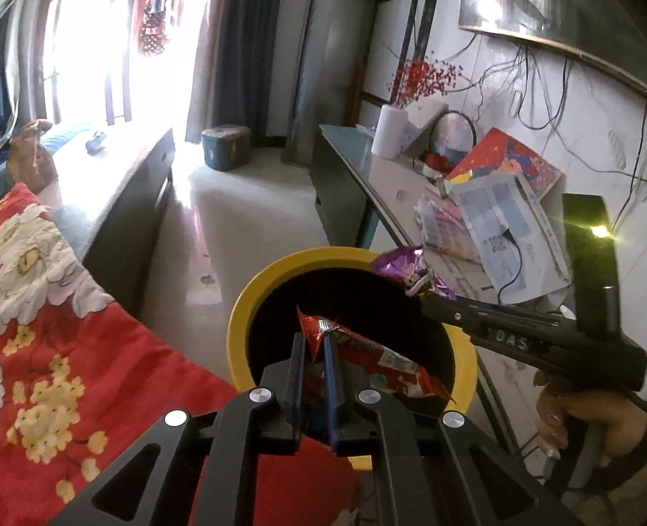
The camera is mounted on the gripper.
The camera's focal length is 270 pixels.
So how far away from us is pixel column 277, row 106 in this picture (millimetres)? 1745 millimetres.
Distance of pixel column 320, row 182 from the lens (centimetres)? 117.7 centimetres.
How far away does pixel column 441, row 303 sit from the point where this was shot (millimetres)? 193 millimetres.
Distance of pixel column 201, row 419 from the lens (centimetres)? 6.6 centimetres.
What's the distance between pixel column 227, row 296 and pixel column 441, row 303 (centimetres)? 84.8 centimetres.
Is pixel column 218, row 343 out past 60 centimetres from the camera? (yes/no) Yes.
